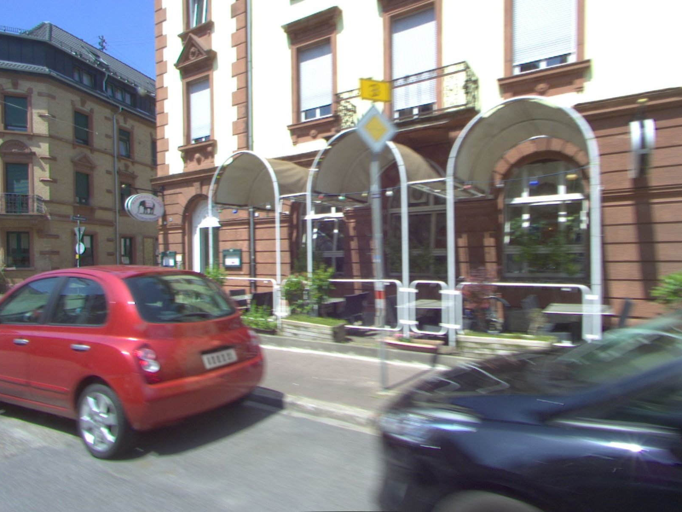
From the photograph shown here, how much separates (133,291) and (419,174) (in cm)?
521

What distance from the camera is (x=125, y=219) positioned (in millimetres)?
27929

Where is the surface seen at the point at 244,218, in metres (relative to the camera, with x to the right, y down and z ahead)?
(-2.71, -1.01, 11.84)

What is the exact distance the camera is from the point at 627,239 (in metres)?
7.17

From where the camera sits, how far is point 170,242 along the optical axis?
13.8 meters

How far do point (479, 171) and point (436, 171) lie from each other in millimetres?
1657

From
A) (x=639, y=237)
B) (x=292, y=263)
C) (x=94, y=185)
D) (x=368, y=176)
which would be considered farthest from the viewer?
(x=94, y=185)

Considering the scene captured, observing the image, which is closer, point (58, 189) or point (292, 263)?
point (292, 263)

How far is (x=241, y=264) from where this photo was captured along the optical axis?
39.1 ft

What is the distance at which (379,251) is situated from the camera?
9.85 m

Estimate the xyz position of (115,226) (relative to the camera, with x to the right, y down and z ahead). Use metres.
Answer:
(-14.39, -1.83, 27.12)

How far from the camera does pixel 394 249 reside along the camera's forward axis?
947 centimetres

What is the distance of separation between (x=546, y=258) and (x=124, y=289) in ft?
23.8

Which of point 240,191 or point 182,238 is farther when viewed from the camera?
point 182,238

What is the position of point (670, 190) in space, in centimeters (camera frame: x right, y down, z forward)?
(547, -104, 683)

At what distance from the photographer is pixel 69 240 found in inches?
938

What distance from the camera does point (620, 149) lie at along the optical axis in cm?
726

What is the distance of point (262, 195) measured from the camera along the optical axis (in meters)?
10.3

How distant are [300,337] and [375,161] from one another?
359cm

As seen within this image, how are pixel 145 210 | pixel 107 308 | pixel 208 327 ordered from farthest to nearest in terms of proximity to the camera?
1. pixel 145 210
2. pixel 107 308
3. pixel 208 327

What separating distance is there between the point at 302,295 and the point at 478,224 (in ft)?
12.8

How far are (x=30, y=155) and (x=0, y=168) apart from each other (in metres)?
1.49

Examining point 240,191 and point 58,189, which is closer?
point 240,191
